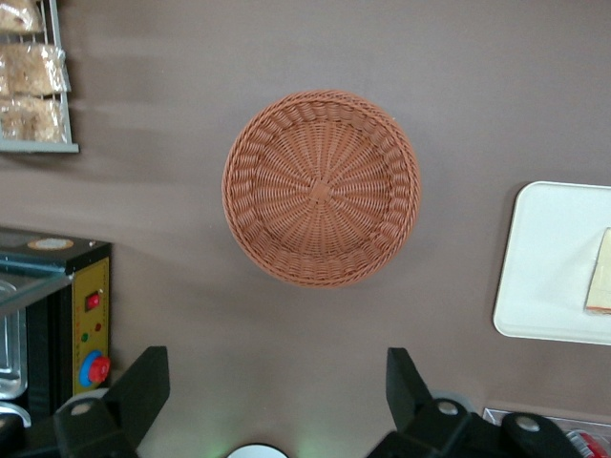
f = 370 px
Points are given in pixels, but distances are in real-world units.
The spot at [400, 421] and the spot at [260, 75] sit about 21.7 inches from each other.
The spot at [270, 23] and the spot at [577, 227] sit about 22.8 inches from each other.
The spot at [476, 107] and the spot at [318, 233] sit about 12.3 inches from each other.
The picture puts the spot at [270, 23] at a depth of 21.8 inches.
Between the spot at [260, 75] and the spot at [400, 421], the one that lies farther from the camera is the spot at [260, 75].
